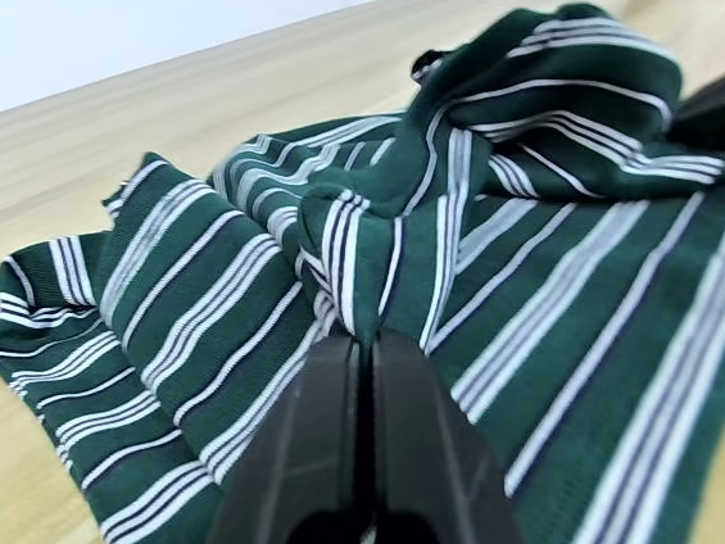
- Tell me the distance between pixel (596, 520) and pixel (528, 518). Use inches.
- approx. 0.6 in
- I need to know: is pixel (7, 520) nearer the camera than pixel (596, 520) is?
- nope
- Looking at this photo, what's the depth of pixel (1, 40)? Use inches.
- approx. 19.3 in
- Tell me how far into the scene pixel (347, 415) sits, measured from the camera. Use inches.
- approx. 2.5 in
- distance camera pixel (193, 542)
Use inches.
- approx. 3.6 in
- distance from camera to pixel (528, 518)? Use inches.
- approx. 3.4 in
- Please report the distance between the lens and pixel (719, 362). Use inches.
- approx. 4.4 in
